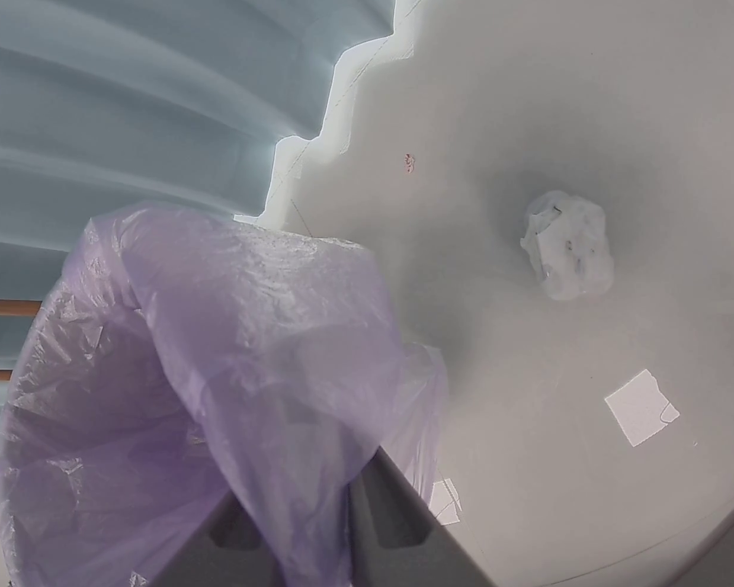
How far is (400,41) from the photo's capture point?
0.45 metres

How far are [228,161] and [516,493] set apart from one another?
0.68 metres

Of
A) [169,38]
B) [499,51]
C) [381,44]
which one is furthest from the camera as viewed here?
[381,44]

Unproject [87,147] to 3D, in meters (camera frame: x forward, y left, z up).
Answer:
(0.309, 0.412, 0.218)

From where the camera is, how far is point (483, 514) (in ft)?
1.08

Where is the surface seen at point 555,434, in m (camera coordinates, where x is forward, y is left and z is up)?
(0.295, -0.209, -0.153)

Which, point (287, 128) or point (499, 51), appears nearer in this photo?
point (499, 51)

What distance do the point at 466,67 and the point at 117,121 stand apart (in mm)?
538

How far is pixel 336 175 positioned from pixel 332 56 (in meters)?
0.23

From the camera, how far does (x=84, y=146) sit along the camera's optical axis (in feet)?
1.00

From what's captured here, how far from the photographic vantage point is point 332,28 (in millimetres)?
415

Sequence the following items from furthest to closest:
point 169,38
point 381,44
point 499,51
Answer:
point 381,44, point 499,51, point 169,38

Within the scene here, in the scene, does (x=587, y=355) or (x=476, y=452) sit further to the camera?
(x=476, y=452)

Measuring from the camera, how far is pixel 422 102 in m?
0.42

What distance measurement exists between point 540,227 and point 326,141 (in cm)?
45.8

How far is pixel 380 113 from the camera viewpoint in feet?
1.54

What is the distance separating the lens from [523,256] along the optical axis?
1.089ft

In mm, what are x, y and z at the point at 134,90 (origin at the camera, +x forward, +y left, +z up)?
(331, 355, 317)

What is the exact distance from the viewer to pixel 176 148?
16.58 inches

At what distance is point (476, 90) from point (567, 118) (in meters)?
0.14

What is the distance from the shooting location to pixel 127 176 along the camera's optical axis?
37.4cm

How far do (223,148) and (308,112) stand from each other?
0.568 feet

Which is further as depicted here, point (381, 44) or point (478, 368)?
point (381, 44)
